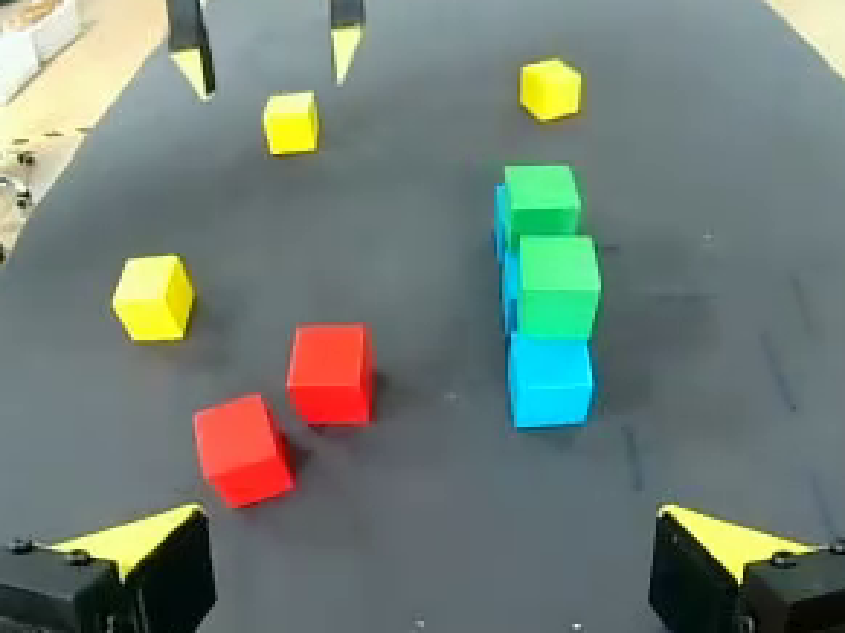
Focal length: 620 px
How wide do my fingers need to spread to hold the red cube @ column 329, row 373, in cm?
Somewhere near 3.3 cm.
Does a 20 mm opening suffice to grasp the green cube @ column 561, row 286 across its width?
no
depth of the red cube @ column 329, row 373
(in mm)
240 mm from the camera.
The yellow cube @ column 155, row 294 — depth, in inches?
The yellow cube @ column 155, row 294 sits about 10.7 in away.
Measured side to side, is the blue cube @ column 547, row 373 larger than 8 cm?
no
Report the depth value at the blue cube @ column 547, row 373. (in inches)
About 9.3 in from the camera.
